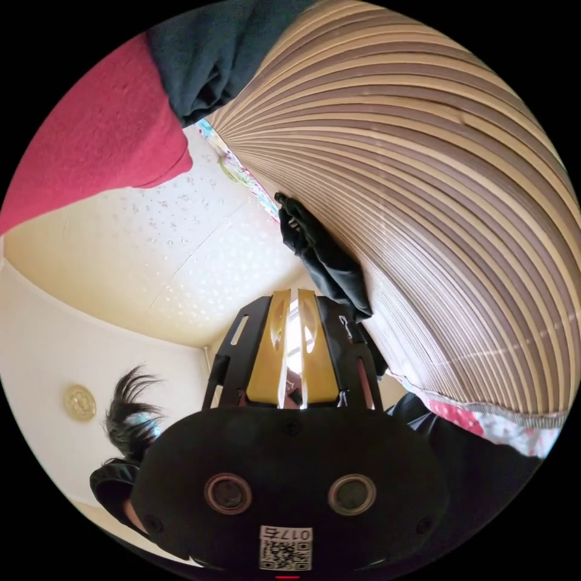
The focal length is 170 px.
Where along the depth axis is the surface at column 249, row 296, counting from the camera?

Approx. 246cm

